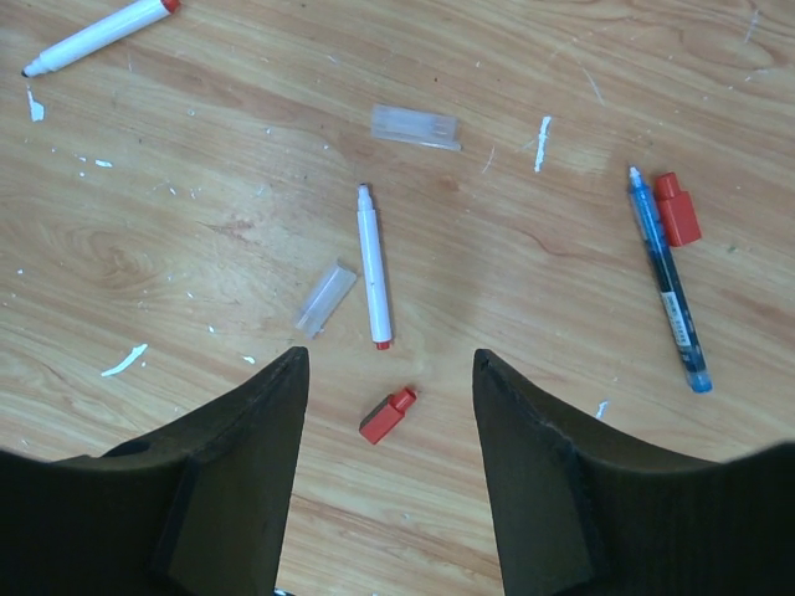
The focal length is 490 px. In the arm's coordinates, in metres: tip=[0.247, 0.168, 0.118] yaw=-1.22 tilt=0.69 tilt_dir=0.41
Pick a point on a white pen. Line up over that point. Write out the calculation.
White pen: at (368, 222)
Where the gripper would land: (389, 298)
Gap right in the picture: about -0.011 m
Gap up in the picture: about 0.038 m
Picture right, in the arm's axes = (cos(yaw), sin(yaw)) = (cos(-1.22), sin(-1.22)) = (0.344, -0.939)
Picture up, in the arm's axes = (-sin(yaw), cos(yaw)) = (0.939, 0.344)
Move = gap right * picture right + gap up * picture up = -0.011 * (0.344, -0.939) + 0.038 * (0.939, 0.344) = (0.032, 0.023) m
Goal = tip + move = (0.247, 0.168) + (0.032, 0.023) = (0.279, 0.191) m
Distance to move = sqrt(0.032^2 + 0.023^2) = 0.039 m
Lined up to begin with (within 0.02 m)? 0.039 >= 0.02, so no
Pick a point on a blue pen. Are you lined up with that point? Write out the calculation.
Blue pen: at (658, 248)
Where the gripper would land: (389, 298)
Gap right in the picture: about 0.129 m
Gap up in the picture: about 0.027 m
Picture right, in the arm's axes = (cos(yaw), sin(yaw)) = (cos(-1.22), sin(-1.22)) = (0.344, -0.939)
Picture up, in the arm's axes = (-sin(yaw), cos(yaw)) = (0.939, 0.344)
Move = gap right * picture right + gap up * picture up = 0.129 * (0.344, -0.939) + 0.027 * (0.939, 0.344) = (0.070, -0.112) m
Goal = tip + move = (0.247, 0.168) + (0.070, -0.112) = (0.317, 0.056) m
Distance to move = sqrt(0.070^2 + (-0.112)^2) = 0.132 m
Lined up (within 0.02 m)? 0.132 >= 0.02, so no
